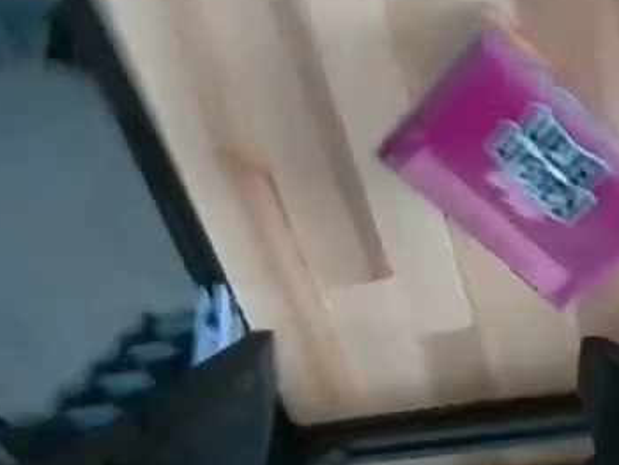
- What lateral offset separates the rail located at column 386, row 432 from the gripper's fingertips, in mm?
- left: 5 mm
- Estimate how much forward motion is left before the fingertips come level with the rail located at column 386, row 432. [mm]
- approx. 191 mm
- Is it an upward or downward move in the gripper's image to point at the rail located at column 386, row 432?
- down
